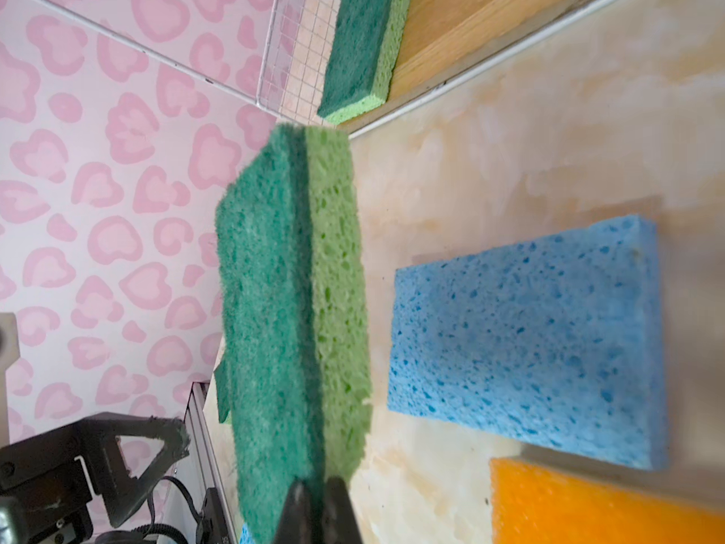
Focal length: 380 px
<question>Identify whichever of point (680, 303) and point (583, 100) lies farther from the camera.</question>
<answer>Point (583, 100)</answer>
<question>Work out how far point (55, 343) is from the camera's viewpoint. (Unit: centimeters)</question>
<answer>About 50.6 centimeters</answer>
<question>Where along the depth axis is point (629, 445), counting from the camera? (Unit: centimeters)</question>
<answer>About 12.6 centimeters</answer>
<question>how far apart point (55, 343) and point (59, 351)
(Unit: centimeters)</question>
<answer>About 1.3 centimeters</answer>
